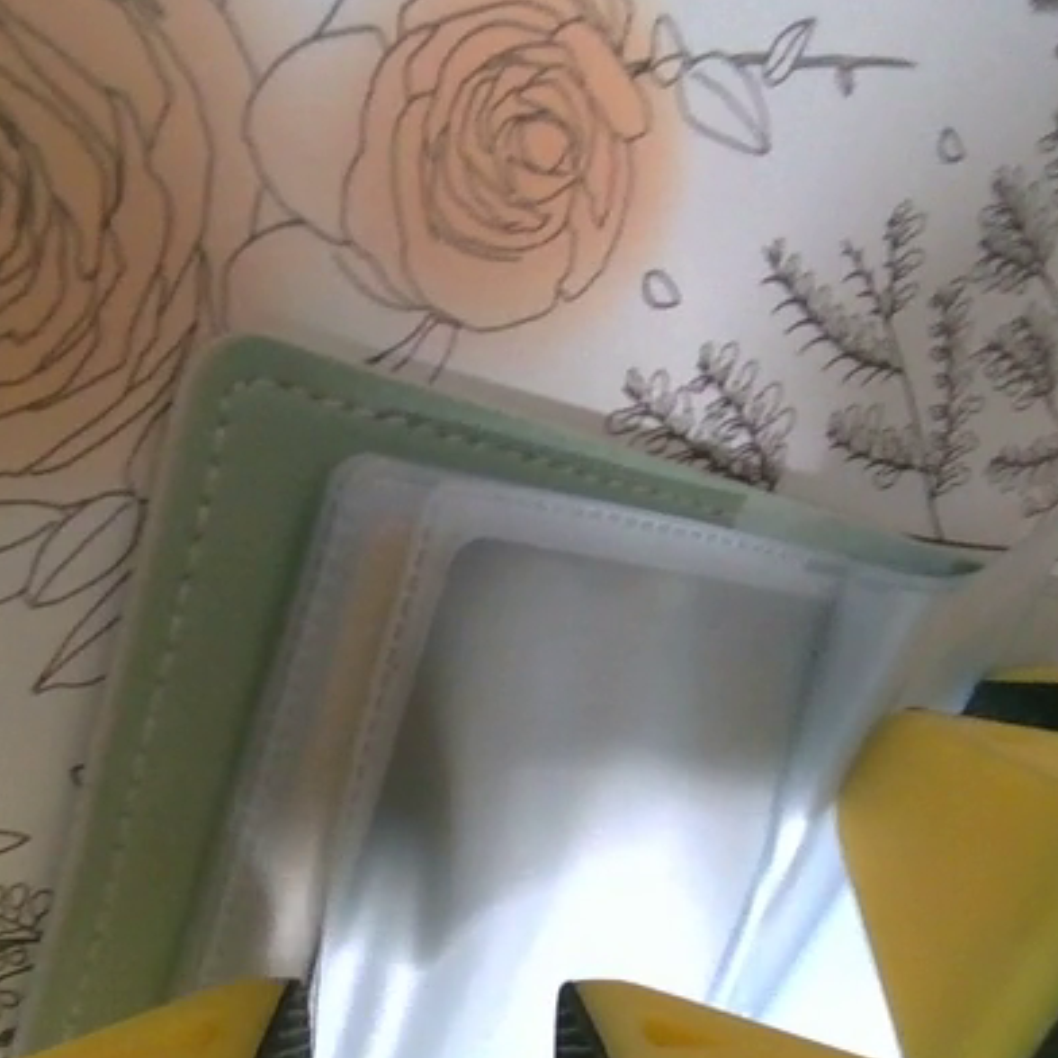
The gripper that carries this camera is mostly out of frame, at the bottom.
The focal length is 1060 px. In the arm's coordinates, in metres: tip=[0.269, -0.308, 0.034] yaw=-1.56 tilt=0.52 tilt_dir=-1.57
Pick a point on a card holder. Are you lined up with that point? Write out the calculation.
Card holder: pixel (179, 694)
Going straight down, the gripper lands at: (387, 962)
Offset right in the picture: about -0.015 m
Offset up in the picture: about 0.031 m
Picture right, in the arm's axes = (cos(yaw), sin(yaw)) = (cos(-1.56), sin(-1.56)) = (0.011, -1.000)
Picture up, in the arm's axes = (-sin(yaw), cos(yaw)) = (1.000, 0.011)
Move = offset right * picture right + offset up * picture up = -0.015 * (0.011, -1.000) + 0.031 * (1.000, 0.011) = (0.031, 0.015) m
Target = tip + move = (0.269, -0.308) + (0.031, 0.015) = (0.300, -0.293) m
Length of the move = sqrt(0.031^2 + 0.015^2) = 0.034 m
Lined up (within 0.02 m)? 0.034 >= 0.02, so no
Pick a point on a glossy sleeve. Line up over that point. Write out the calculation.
Glossy sleeve: pixel (624, 775)
Going straight down, the gripper lands at: (387, 962)
Offset right in the picture: about 0.027 m
Offset up in the picture: about 0.013 m
Picture right, in the arm's axes = (cos(yaw), sin(yaw)) = (cos(-1.56), sin(-1.56)) = (0.011, -1.000)
Picture up, in the arm's axes = (-sin(yaw), cos(yaw)) = (1.000, 0.011)
Move = offset right * picture right + offset up * picture up = 0.027 * (0.011, -1.000) + 0.013 * (1.000, 0.011) = (0.013, -0.027) m
Target = tip + move = (0.269, -0.308) + (0.013, -0.027) = (0.282, -0.335) m
Length of the move = sqrt(0.013^2 + (-0.027)^2) = 0.030 m
Lined up to begin with (within 0.02 m)? 0.030 >= 0.02, so no
